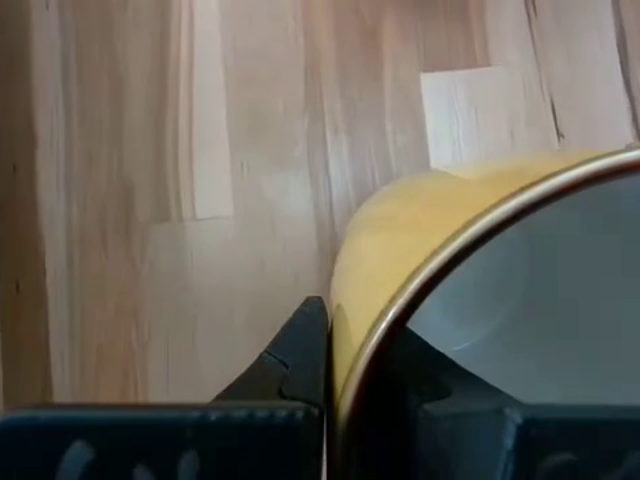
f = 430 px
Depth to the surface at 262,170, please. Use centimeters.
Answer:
19.2
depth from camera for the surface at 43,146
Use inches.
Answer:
7.6
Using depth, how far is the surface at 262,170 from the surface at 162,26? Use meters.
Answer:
0.083
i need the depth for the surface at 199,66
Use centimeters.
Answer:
19.6
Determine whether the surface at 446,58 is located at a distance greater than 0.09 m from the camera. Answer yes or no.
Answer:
yes
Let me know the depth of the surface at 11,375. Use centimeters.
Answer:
18.6
